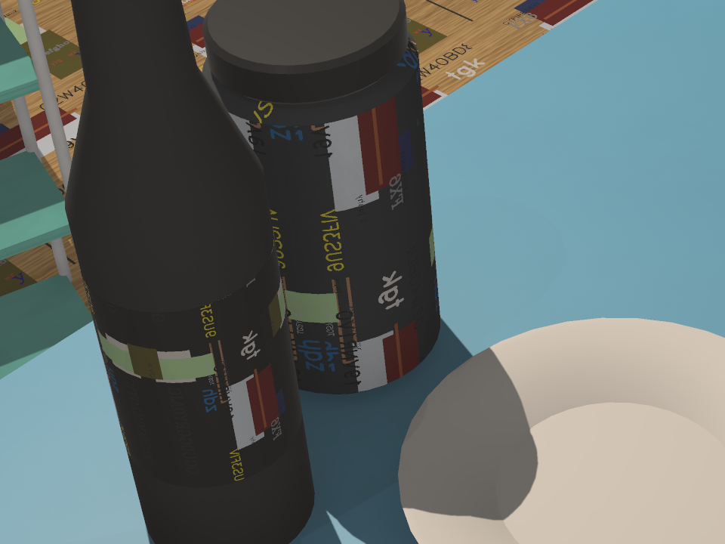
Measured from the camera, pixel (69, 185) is 51 cm away.
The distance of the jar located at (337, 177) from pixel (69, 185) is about 10 cm.
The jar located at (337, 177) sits 57 cm from the camera.
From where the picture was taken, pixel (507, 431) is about 61 cm away.
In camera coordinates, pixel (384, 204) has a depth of 58 cm.
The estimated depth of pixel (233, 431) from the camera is 54 cm.
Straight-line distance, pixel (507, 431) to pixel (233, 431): 11 cm.
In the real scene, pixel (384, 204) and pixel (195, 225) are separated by 11 cm, point to point.
